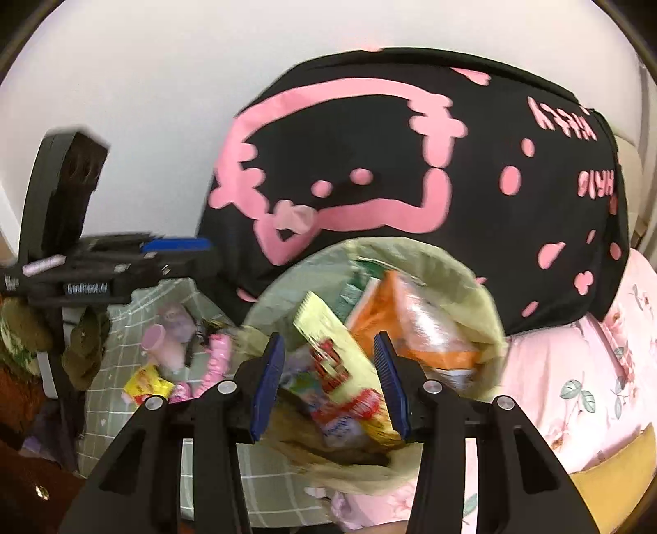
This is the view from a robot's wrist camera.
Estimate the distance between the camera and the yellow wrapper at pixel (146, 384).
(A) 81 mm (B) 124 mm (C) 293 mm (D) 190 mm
C
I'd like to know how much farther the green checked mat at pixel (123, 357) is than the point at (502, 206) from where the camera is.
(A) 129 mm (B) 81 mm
B
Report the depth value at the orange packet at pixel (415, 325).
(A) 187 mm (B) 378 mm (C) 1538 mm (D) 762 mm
A
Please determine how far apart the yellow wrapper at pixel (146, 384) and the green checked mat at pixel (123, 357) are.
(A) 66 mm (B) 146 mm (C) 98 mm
B
